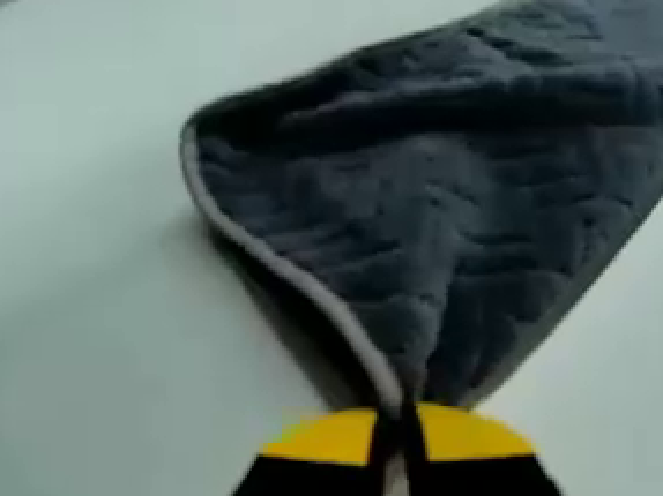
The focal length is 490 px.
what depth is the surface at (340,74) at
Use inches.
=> Approx. 8.7 in
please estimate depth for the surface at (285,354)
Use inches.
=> Approx. 6.4 in
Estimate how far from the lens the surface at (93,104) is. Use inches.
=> Approx. 12.2 in
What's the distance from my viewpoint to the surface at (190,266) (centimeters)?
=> Approx. 19.6 cm
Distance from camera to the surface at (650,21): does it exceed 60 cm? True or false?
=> False
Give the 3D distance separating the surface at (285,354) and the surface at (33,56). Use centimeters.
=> Approx. 46.8 cm
